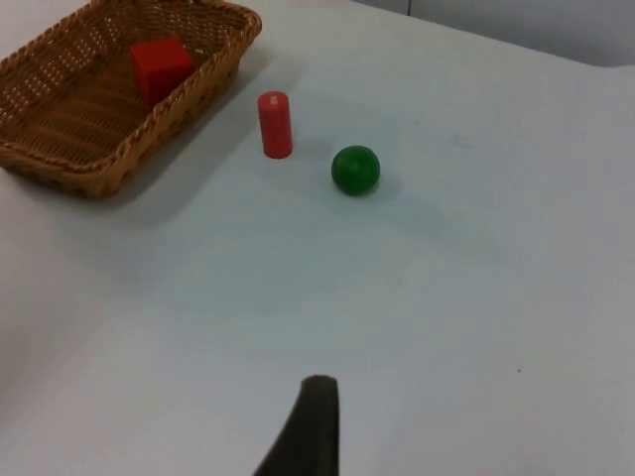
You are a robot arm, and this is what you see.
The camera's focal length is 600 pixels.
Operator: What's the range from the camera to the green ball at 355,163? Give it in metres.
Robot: Depth: 0.538 m.
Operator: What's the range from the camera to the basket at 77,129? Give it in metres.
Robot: Depth: 0.625 m.
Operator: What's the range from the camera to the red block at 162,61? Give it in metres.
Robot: Depth: 0.603 m.
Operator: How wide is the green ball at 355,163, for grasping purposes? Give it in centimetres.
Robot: Looks like 4.3 cm.
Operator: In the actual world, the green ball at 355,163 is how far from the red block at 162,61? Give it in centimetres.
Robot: The distance is about 22.7 cm.
